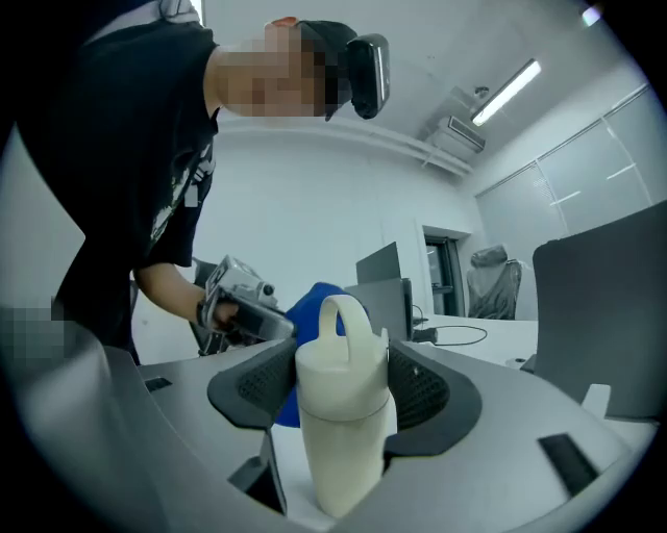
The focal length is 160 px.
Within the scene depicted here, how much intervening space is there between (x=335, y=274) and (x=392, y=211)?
3.323 ft

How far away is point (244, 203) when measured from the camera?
4.482 ft

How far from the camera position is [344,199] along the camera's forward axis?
1.633 metres

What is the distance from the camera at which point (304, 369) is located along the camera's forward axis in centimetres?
7.6

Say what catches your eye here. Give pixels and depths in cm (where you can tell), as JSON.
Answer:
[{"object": "cream drink container", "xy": [344, 411]}, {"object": "cloth", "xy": [313, 308], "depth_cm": 15.2}]

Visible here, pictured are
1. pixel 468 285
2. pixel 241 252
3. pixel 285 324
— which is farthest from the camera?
pixel 241 252

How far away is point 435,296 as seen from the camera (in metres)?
2.135

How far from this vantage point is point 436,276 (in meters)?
2.178

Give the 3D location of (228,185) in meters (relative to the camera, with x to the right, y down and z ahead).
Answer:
(-1.185, -0.842, 1.352)

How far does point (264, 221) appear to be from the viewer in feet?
4.556

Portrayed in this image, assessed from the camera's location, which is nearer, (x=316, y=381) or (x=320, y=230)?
(x=316, y=381)

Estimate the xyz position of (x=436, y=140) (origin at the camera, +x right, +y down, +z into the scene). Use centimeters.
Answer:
(135.2, -178.4, 167.4)

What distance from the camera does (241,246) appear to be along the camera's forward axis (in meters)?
1.299

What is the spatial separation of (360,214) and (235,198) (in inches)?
52.01

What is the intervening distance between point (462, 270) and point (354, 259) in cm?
196.0

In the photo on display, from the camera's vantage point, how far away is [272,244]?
137.6 centimetres

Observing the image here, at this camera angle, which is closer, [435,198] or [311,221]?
[311,221]

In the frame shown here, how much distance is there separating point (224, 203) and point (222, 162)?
59.4 cm
